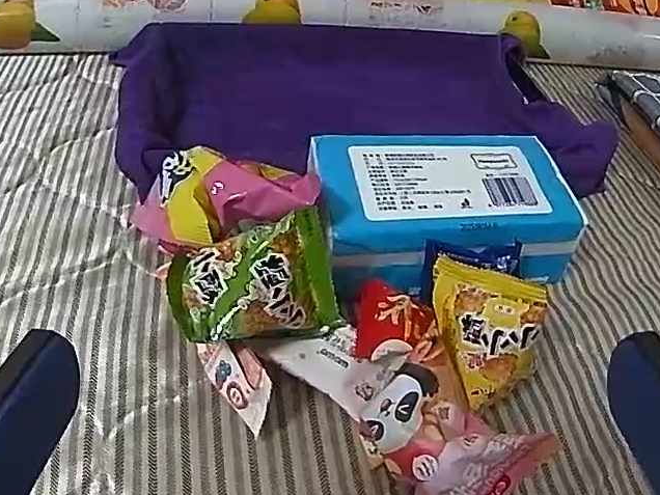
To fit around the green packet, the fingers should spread 5 centimetres.
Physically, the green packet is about 8 centimetres in length.
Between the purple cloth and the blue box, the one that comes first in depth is the blue box.
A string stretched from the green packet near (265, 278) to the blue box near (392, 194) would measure 10 centimetres.
